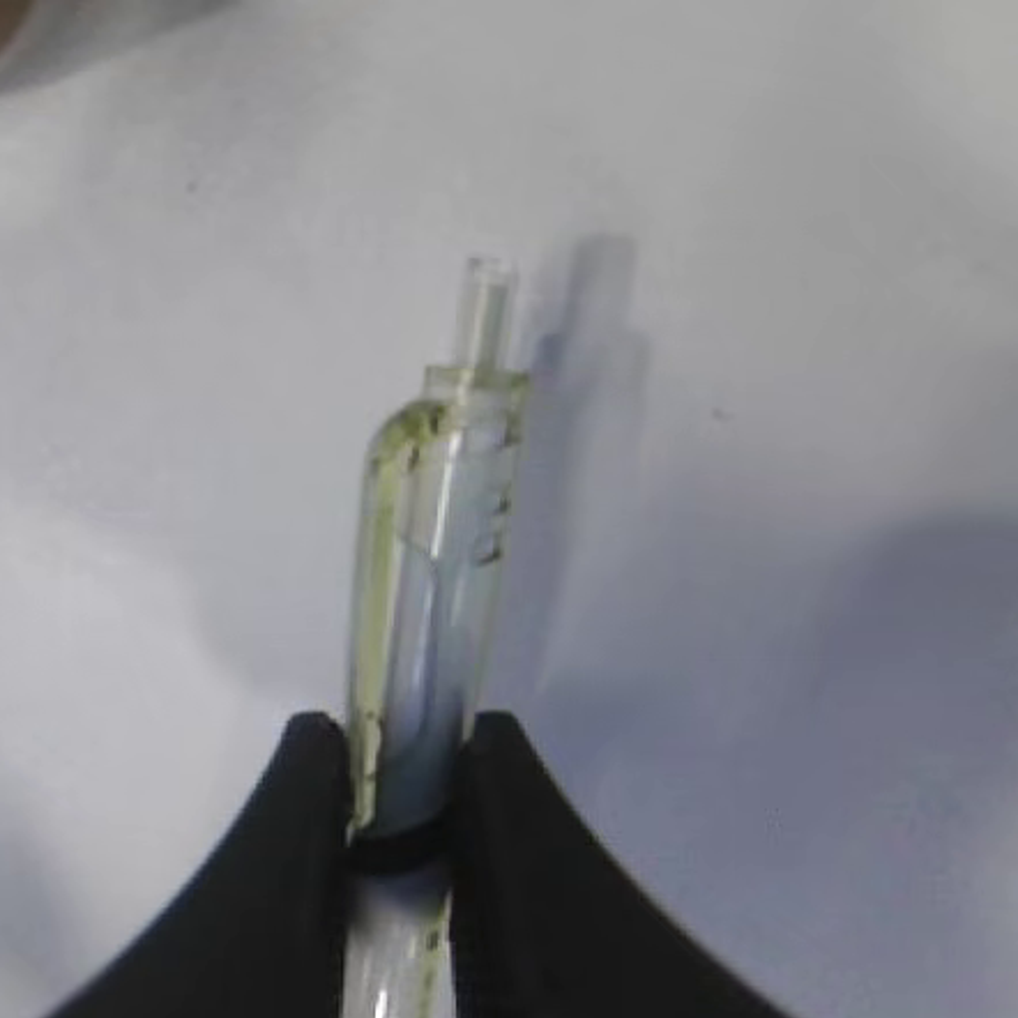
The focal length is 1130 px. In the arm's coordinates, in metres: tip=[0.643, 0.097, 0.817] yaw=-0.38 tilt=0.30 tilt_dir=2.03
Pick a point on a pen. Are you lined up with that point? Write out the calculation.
Pen: pixel (427, 576)
Spot straight below the gripper: (427, 676)
Gap right in the picture ≈ 0.002 m
Gap up in the picture ≈ 0.017 m
Picture right, in the arm's axes = (cos(yaw), sin(yaw)) = (cos(-0.38), sin(-0.38)) = (0.929, -0.371)
Picture up, in the arm's axes = (-sin(yaw), cos(yaw)) = (0.371, 0.929)
Move = gap right × picture right + gap up × picture up = 0.002 × (0.929, -0.371) + 0.017 × (0.371, 0.929) = (0.008, 0.015) m
New position = tip + move = (0.643, 0.097) + (0.008, 0.015) = (0.651, 0.112) m
Length of the move = √(0.008² + 0.015²) = 0.017 m
Lined up (within 0.02 m)? 0.017 < 0.02, so yes
